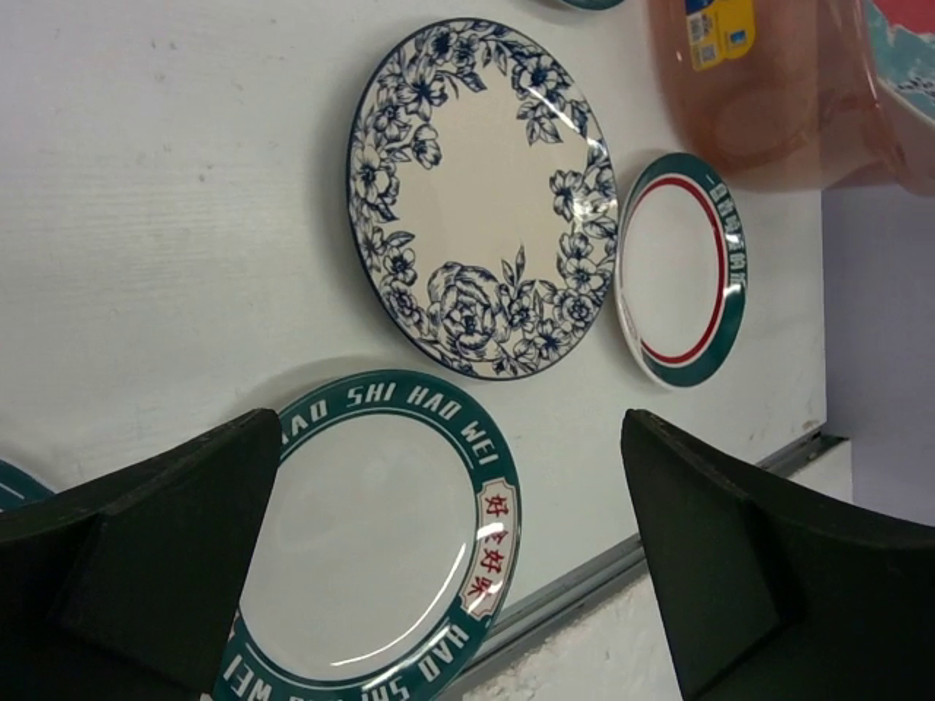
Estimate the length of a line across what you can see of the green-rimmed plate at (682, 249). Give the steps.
Actual span ≈ 19.4 cm
Edges: (681, 154), (681, 387)
Apparent span = 387 − 154 = 233 px
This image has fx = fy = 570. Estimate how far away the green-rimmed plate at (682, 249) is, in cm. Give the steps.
Depth = focal length × actual span ÷ apparent span = 570 × 19.4 ÷ 233 = 47.5 cm
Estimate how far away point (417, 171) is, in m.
0.33
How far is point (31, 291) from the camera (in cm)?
22.3
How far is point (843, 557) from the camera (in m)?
0.06
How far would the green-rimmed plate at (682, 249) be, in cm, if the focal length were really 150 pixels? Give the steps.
Depth = focal length × actual span ÷ apparent span = 150 × 19.4 ÷ 233 = 12.5 cm
